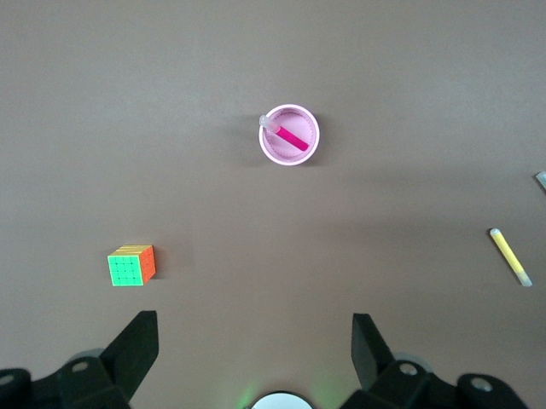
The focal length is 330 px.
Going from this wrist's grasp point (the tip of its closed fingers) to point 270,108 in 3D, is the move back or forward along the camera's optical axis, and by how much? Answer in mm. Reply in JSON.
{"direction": "forward", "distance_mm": 413}

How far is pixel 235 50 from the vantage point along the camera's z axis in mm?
559

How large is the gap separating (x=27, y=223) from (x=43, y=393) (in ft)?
2.262

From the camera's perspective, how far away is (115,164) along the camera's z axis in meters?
0.613

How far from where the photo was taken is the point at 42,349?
0.710m

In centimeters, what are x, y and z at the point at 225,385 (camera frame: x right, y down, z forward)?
(-10.7, 38.3, 70.7)

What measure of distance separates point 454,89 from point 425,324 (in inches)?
17.43

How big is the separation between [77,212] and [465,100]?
737mm

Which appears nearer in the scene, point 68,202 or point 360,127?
point 360,127

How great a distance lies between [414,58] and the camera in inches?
21.53

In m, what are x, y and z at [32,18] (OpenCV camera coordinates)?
(-0.415, -0.325, 0.564)

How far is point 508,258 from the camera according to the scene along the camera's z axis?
0.604 metres

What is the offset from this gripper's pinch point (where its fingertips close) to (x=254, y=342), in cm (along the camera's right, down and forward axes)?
(-3.2, 21.6, 51.6)

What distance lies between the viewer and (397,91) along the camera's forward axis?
0.560 metres

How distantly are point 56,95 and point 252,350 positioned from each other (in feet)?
2.015

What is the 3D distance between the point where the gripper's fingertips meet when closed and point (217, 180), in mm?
469

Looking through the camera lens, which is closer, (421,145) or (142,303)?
(421,145)

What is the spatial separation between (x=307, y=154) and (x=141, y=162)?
1.037ft

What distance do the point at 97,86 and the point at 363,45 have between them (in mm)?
468

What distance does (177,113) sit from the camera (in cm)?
58.7

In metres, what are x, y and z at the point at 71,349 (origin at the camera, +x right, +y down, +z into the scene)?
(-0.440, 0.306, 0.707)

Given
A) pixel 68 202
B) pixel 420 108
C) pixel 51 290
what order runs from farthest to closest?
1. pixel 51 290
2. pixel 68 202
3. pixel 420 108

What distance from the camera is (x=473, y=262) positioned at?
619mm

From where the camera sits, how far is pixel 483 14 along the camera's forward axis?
527 millimetres

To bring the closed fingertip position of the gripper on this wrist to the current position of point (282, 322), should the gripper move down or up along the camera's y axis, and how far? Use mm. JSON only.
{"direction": "down", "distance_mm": 169}

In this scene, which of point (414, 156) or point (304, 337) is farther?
point (304, 337)

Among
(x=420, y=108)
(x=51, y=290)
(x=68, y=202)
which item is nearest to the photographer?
(x=420, y=108)
